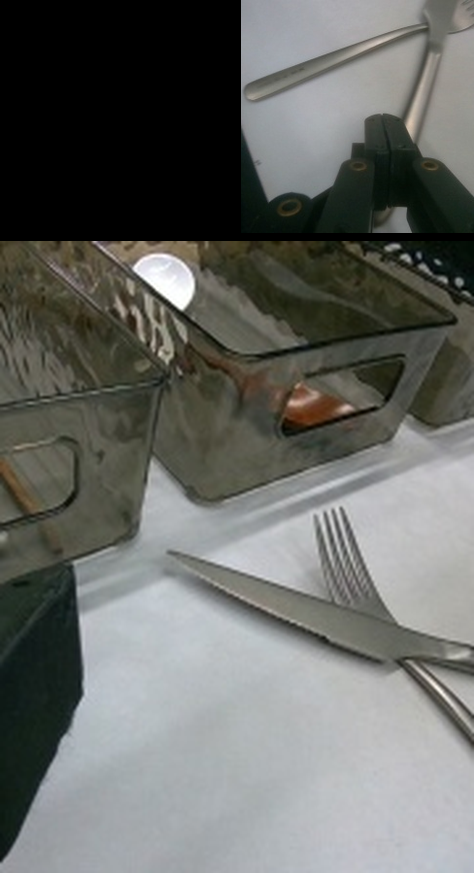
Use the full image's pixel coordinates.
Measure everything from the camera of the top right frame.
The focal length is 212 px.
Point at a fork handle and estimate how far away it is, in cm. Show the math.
Location: (336, 60)
Edge pixels: (245, 94), (426, 24)
Size in pixels = sqrt((426 - 245)**2 + (94 - 24)**2) = 194 px
Real size ~ 12.5 cm
Distance from the camera = focal length * real size / size in pixels = 212 * 12.5 / 194 = 13.7 cm
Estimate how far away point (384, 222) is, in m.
0.086
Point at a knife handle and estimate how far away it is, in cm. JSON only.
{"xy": [424, 87], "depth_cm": 13.0}
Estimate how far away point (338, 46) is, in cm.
14.0
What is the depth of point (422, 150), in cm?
11.8
